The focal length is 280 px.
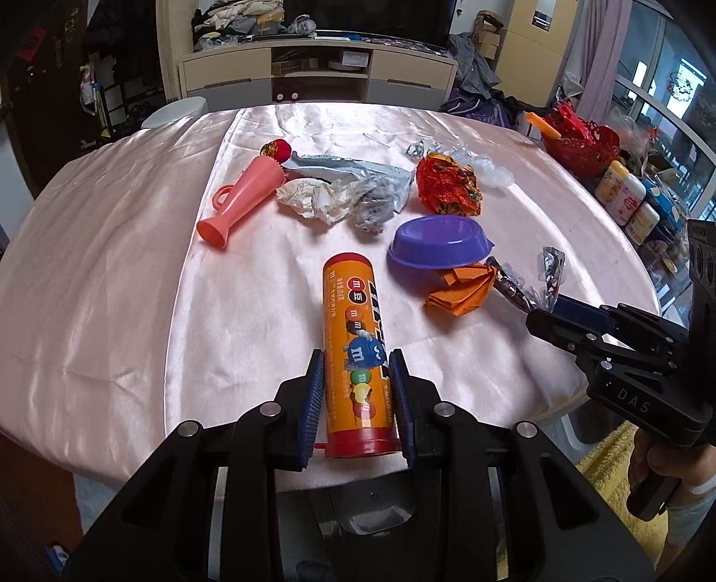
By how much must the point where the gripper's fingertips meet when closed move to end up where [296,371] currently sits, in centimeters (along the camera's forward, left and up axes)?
(1.9, 3.6, -1.3)

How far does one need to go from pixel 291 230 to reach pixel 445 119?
0.434 m

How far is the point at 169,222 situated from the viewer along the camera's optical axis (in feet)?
0.672

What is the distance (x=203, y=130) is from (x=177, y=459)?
1.437 ft

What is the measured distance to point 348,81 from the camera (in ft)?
4.210

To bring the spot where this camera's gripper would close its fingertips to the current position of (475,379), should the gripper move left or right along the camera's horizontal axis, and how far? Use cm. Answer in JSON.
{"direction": "right", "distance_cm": 7.5}

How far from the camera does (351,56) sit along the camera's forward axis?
3.512 ft

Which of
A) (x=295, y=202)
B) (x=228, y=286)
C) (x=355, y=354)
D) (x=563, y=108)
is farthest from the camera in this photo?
(x=563, y=108)

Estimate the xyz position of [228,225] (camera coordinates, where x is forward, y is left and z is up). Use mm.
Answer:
(193, 101, 48)

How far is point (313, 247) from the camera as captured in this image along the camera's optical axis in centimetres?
20.7

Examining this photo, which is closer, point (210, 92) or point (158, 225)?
point (158, 225)

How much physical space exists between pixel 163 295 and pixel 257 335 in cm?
8.3

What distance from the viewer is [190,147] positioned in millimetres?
286

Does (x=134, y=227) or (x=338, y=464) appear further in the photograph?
(x=134, y=227)

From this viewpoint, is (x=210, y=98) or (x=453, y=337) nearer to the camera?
(x=453, y=337)

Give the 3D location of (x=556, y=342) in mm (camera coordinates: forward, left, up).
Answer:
(137, -122, -34)

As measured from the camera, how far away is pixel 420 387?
0.090m

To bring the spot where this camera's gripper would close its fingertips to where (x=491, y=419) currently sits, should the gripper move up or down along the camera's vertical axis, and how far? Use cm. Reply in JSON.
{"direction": "down", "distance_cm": 4.7}

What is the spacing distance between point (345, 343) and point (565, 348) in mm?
131

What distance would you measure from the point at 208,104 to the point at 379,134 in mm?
1335

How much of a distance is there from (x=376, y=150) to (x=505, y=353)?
0.276 m

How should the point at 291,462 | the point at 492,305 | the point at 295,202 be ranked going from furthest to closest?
the point at 295,202 → the point at 492,305 → the point at 291,462

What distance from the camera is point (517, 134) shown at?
1.610ft

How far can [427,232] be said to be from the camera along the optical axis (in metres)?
0.183

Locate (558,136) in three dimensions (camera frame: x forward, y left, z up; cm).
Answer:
(40.8, -42.5, 32.5)

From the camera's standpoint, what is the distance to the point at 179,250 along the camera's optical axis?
0.615 ft

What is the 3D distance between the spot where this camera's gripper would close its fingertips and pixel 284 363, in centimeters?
4.9
